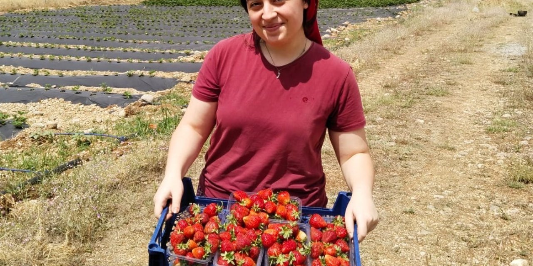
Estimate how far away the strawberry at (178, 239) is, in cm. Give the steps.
Edges: (173, 231), (173, 248)
Physical size: about 5.8 cm
Size in pixels = 248 - 231 = 17 px
Focal length: about 440 px
Distance from the camera = focal length * physical size / size in pixels = 440 * 5.8 / 17 = 150.1 cm
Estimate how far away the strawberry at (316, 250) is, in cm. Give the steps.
Edges: (317, 241), (317, 257)
Physical size: about 5.3 cm
Size in pixels = 257 - 241 = 16 px
Distance from the camera = focal length * physical size / size in pixels = 440 * 5.3 / 16 = 145.8 cm
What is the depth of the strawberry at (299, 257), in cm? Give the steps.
Edges: (296, 250), (296, 265)
Physical size: about 5.1 cm
Size in pixels = 265 - 250 = 15 px
Distance from the camera = focal length * physical size / size in pixels = 440 * 5.1 / 15 = 149.6 cm
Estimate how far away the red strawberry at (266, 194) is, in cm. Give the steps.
Edges: (257, 193), (273, 193)
Physical size: about 6.2 cm
Size in pixels = 273 - 257 = 16 px
Distance from the camera = focal length * physical size / size in pixels = 440 * 6.2 / 16 = 170.5 cm
